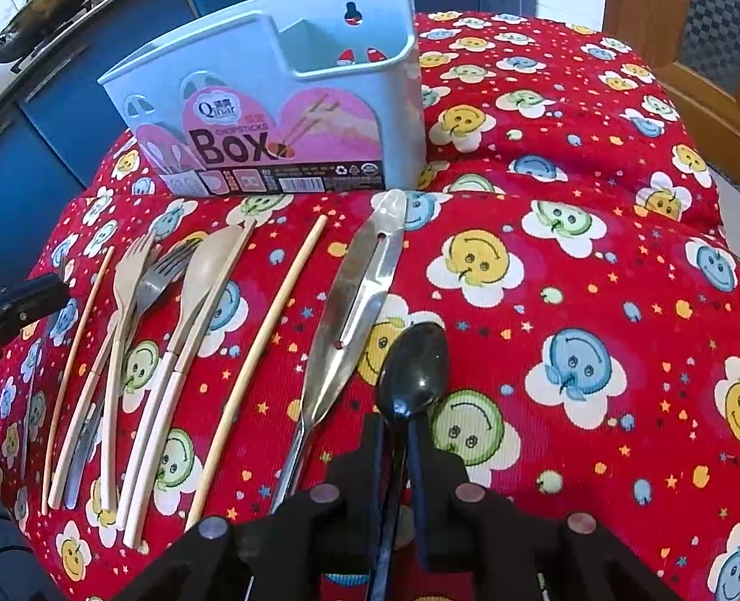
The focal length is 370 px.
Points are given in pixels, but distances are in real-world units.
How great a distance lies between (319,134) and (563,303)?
0.136m

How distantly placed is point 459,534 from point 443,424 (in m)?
0.056

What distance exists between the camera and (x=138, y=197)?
25.3 cm

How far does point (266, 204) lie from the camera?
201 mm

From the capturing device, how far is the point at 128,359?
16.6cm

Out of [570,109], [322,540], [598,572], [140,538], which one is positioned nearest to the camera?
[598,572]

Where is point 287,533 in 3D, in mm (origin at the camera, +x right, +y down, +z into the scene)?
(-17, 46, 61)

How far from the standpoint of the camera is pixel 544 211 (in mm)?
154

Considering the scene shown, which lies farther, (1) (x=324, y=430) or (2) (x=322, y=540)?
(1) (x=324, y=430)

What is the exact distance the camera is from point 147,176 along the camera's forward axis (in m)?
0.289

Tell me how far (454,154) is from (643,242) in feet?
0.411

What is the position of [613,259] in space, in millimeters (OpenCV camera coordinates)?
(108, -21, 136)

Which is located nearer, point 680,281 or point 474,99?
point 680,281

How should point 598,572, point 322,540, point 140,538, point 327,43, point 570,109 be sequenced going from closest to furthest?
point 598,572 → point 322,540 → point 140,538 → point 327,43 → point 570,109

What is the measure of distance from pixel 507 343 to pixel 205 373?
0.421ft

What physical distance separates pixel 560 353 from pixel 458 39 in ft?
1.034

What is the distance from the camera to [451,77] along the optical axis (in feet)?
0.760

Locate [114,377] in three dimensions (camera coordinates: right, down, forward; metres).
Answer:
(-0.133, 0.036, 0.152)

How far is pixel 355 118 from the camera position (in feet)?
0.508

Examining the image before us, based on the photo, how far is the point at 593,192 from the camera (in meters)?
0.169

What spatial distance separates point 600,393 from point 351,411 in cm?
9.3

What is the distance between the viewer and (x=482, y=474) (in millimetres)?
107

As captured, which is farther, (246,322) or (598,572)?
(246,322)
